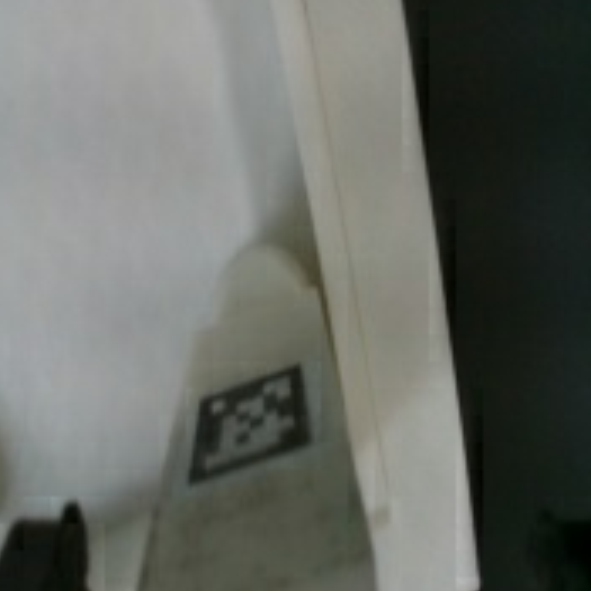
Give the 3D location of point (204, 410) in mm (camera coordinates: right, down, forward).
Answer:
(-18, 12, 102)

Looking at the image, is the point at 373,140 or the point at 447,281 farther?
the point at 447,281

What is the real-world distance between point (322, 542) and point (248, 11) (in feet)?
0.311

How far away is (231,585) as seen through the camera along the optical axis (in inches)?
2.74

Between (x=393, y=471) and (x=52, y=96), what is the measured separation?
0.353 ft

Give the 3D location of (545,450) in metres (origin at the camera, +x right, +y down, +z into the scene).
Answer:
(0.078, 0.027, 0.173)

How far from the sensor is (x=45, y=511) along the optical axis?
164 mm

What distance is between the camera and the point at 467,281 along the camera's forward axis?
16.1 centimetres

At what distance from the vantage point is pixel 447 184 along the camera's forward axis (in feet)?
0.510

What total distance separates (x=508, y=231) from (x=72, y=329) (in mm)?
129

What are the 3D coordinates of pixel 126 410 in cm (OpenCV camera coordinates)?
(-5.1, 2.0, 16.0)

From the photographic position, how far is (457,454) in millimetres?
141

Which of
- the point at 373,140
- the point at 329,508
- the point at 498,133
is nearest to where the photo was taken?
the point at 329,508

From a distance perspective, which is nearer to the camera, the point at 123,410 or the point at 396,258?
the point at 396,258

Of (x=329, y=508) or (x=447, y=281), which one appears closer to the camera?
(x=329, y=508)

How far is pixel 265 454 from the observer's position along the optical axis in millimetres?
88

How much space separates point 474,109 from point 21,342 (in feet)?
0.446

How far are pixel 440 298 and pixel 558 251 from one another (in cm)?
5.1

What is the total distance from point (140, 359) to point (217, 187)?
3.8 centimetres

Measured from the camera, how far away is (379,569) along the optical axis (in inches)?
5.73

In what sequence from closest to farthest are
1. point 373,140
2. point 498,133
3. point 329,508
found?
point 329,508 < point 373,140 < point 498,133

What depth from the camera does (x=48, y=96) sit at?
14.2 centimetres

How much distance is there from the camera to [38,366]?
156 mm
